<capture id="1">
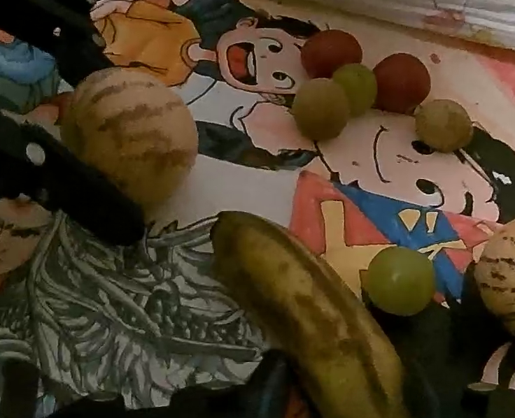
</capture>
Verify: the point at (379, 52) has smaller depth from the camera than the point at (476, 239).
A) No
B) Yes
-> A
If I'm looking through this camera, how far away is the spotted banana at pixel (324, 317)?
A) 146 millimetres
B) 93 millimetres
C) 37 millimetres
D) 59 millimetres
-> A
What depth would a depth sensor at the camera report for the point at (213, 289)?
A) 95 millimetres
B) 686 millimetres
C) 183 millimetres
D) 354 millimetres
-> C
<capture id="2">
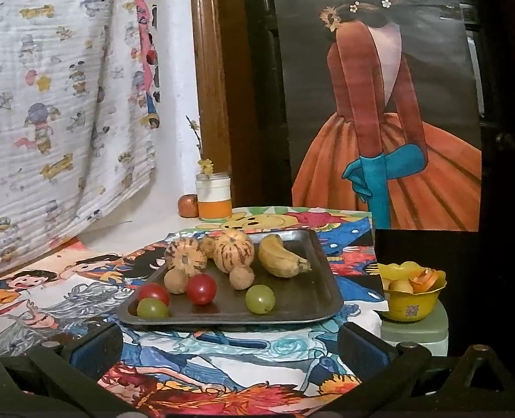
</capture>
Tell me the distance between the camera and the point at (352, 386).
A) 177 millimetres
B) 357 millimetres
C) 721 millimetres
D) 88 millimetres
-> A
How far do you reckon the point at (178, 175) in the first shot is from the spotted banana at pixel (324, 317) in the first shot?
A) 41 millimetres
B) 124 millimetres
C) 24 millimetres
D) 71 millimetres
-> D
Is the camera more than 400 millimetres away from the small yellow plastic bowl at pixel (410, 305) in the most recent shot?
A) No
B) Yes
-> B
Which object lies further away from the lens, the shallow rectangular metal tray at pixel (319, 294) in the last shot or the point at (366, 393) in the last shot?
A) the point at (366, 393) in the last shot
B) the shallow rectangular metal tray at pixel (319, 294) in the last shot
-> B
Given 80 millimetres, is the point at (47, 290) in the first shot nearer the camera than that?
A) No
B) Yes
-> A
